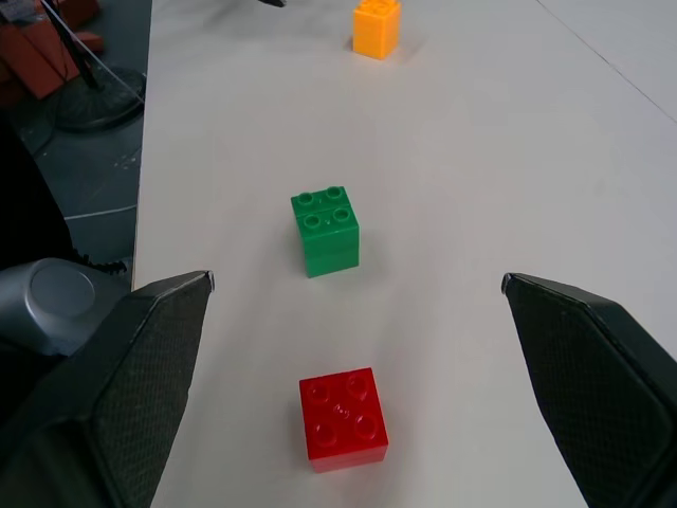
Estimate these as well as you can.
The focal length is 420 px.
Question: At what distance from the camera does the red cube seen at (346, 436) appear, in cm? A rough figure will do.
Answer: 15

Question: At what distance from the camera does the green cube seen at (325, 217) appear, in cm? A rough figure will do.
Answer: 21

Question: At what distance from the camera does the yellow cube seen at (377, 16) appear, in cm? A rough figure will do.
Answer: 34

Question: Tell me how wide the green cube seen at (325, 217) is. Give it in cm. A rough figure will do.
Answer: 3

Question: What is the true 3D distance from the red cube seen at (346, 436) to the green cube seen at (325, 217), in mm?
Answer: 106

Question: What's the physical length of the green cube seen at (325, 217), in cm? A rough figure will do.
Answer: 4

